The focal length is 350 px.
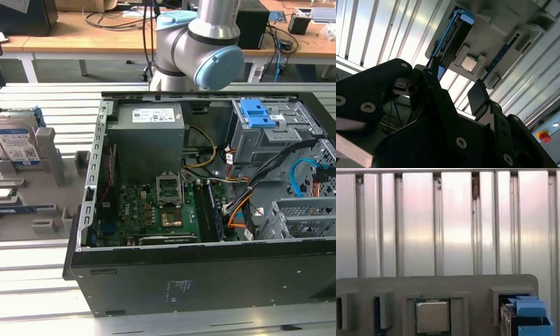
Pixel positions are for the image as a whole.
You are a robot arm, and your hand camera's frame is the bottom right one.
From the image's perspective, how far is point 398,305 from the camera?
35.2 centimetres

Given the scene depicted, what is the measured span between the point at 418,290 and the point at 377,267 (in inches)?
1.99

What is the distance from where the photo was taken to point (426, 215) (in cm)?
36.9

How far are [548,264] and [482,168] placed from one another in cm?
12.1

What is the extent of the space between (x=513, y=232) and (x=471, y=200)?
5.4 cm

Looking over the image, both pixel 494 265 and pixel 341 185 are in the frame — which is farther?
pixel 341 185

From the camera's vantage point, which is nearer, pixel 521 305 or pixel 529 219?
pixel 521 305

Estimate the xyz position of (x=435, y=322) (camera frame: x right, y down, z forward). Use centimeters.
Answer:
(-1.2, 7.0, 34.1)

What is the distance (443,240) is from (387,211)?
0.215 feet

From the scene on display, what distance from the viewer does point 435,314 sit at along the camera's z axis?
0.342m

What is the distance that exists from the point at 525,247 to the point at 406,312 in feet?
0.451

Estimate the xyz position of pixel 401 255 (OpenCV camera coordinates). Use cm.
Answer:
(-4.7, 0.4, 37.1)

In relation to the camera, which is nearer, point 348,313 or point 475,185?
point 348,313

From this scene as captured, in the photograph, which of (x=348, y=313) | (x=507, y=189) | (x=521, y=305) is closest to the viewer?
(x=521, y=305)

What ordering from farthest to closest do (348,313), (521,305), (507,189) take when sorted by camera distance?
(507,189), (348,313), (521,305)

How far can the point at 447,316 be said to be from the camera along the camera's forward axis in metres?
0.342

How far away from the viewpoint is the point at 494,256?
0.358 meters

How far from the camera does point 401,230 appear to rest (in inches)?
14.75

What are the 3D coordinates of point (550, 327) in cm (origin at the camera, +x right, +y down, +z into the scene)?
(5.9, 4.4, 19.1)

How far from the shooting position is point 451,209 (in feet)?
1.204

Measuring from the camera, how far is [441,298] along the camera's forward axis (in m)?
0.347

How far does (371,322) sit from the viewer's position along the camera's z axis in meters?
0.356

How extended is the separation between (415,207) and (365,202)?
0.053m
